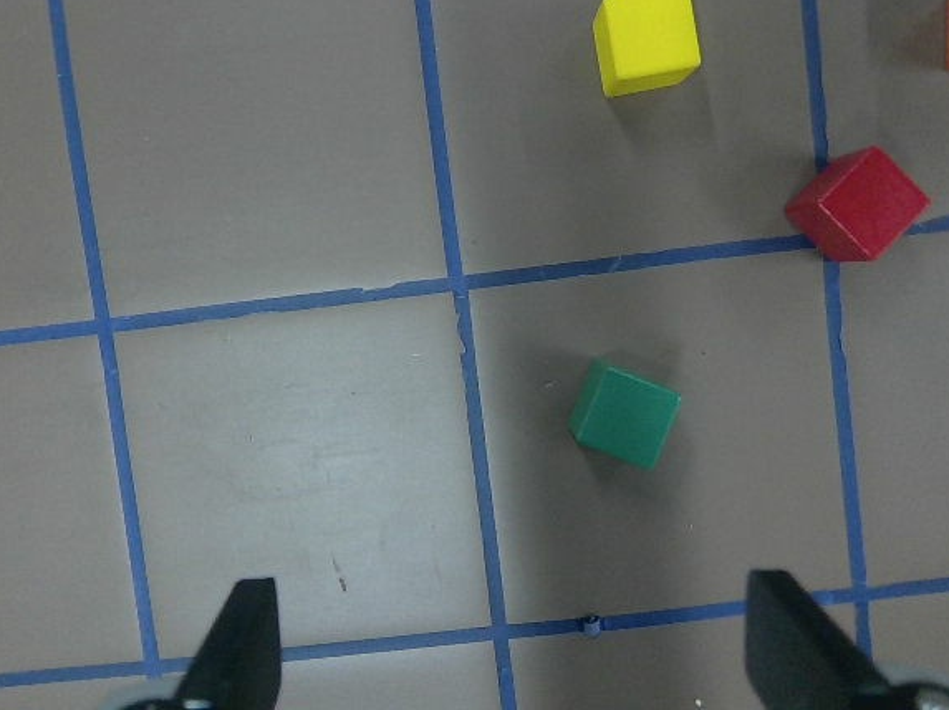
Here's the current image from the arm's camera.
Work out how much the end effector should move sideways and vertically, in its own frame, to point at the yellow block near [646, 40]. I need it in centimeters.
Go 10.1 cm to the right and 18.3 cm up.
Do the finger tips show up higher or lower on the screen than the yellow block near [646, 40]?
In the camera image, the finger tips appear lower than the yellow block near [646, 40].
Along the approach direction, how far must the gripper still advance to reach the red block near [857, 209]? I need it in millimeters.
It's 299 mm.
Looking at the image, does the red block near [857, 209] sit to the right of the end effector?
Yes
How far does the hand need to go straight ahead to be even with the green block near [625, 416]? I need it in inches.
The green block near [625, 416] is 11.6 in ahead.
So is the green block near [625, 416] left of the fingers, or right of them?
The answer is right.
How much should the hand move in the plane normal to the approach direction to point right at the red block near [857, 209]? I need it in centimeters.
The alignment correction needed for the red block near [857, 209] in the end effector's frame is 22.4 cm to the right and 8.6 cm up.
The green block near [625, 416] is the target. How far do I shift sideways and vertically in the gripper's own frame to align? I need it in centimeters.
To center the green block near [625, 416] on the tool axis, the gripper moves 9.1 cm to the right and 3.5 cm down.
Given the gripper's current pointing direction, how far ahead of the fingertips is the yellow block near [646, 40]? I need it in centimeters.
Around 30.6 cm to go.
